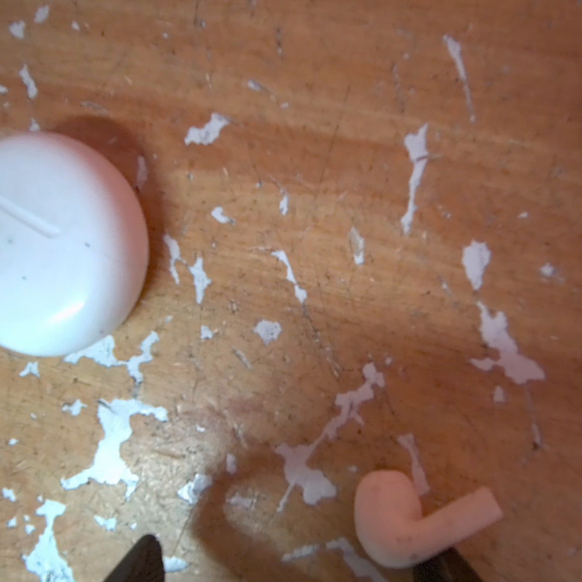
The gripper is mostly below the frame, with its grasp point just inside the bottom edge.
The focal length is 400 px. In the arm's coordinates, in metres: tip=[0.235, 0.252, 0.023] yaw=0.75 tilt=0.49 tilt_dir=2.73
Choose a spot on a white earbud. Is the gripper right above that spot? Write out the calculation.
White earbud: pixel (398, 537)
Where the gripper would land: (293, 531)
Error right in the picture ≈ 0.025 m
Error up in the picture ≈ 0.005 m
Picture right, in the arm's axes = (cos(yaw), sin(yaw)) = (cos(0.75), sin(0.75)) = (0.732, 0.682)
Picture up, in the arm's axes = (-sin(yaw), cos(yaw)) = (-0.682, 0.732)
Move = error right · picture right + error up · picture up = 0.025 · (0.732, 0.682) + 0.005 · (-0.682, 0.732) = (0.015, 0.021) m
Target = tip + move = (0.235, 0.252) + (0.015, 0.021) = (0.250, 0.273) m
Length of the move = √(0.015² + 0.021²) = 0.026 m
Lined up (within 0.02 m)? 0.026 ≥ 0.02, so no
